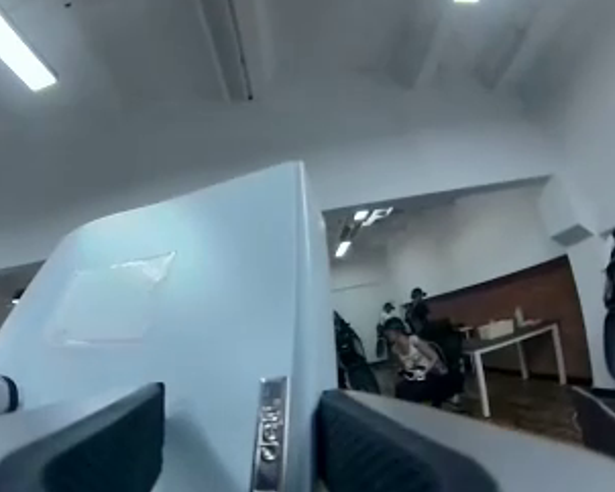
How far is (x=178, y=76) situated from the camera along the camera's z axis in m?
2.55

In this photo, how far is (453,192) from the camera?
277.8 centimetres

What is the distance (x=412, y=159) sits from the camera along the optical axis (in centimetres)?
279.4

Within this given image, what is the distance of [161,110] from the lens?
2810 mm

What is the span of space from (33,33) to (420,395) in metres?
5.27

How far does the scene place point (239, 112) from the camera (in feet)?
9.33

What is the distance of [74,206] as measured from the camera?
251.0 cm

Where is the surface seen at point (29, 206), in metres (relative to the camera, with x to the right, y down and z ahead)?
(-2.992, -0.427, 2.481)

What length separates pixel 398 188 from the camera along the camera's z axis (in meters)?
2.71

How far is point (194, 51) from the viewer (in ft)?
7.68

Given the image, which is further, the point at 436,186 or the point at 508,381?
the point at 508,381

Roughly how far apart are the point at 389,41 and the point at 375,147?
1.07 m

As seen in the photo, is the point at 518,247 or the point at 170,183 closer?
the point at 170,183

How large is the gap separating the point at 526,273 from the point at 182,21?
16.265 ft

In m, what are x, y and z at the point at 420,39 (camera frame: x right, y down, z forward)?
(1.131, -1.909, 2.556)

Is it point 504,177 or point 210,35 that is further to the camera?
point 504,177

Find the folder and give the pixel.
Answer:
(178, 303)

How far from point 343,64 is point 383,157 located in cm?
106.9
